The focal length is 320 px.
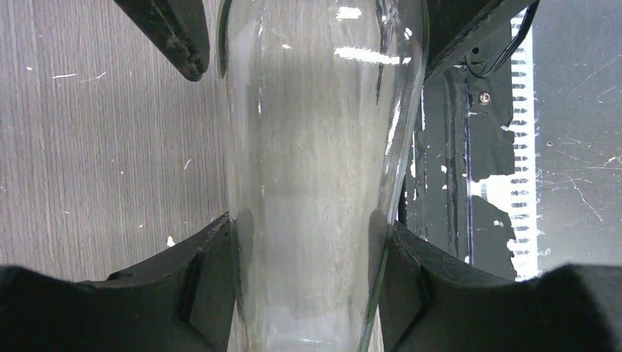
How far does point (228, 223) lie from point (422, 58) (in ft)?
0.28

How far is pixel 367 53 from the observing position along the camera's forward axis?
89 mm

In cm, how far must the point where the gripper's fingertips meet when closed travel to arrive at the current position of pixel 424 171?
16.7

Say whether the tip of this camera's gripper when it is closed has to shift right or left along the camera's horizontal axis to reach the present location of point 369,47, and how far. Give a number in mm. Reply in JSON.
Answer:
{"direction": "right", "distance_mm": 19}

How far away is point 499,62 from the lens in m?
0.28

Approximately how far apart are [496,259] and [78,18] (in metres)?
0.40

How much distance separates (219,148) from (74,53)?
0.13 metres

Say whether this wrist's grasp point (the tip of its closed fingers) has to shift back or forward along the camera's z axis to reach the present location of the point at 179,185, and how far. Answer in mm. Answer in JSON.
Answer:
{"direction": "forward", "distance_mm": 105}

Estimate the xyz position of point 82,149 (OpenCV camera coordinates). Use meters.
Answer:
(-0.178, -0.023, 0.245)

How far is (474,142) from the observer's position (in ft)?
0.93

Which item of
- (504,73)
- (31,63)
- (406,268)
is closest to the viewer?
(406,268)

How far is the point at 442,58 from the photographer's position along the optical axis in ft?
0.29

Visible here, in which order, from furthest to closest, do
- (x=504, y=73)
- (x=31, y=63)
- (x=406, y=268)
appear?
(x=504, y=73) > (x=31, y=63) > (x=406, y=268)

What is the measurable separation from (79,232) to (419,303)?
0.886ft

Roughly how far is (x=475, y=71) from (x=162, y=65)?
266 millimetres

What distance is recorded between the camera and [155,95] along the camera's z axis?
25.1 cm

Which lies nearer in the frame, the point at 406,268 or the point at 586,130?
the point at 406,268

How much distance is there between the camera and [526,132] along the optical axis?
0.945 ft

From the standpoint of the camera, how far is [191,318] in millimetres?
76

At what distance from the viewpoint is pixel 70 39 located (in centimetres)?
24.3

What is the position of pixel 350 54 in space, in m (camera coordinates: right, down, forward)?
(0.011, -0.035, 0.089)

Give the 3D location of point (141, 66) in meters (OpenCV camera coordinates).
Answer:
(-0.134, -0.089, 0.250)

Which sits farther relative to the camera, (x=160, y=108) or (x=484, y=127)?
(x=484, y=127)

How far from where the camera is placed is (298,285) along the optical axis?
11.2 centimetres

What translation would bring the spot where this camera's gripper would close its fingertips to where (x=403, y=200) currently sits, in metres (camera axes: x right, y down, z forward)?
(0.084, 0.002, 0.129)

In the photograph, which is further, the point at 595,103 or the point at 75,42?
the point at 595,103

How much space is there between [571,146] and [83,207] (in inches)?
16.82
